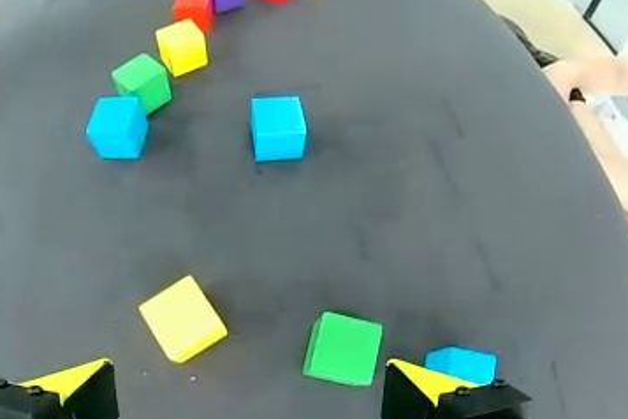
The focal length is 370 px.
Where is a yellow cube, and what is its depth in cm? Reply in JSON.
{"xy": [178, 314], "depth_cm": 16.6}
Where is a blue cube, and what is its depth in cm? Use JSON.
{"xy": [277, 117], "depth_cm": 21.5}
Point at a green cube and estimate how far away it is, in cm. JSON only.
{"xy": [343, 349], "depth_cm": 16.2}
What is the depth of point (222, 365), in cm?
18.6
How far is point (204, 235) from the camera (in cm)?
21.5
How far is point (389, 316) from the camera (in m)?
0.197
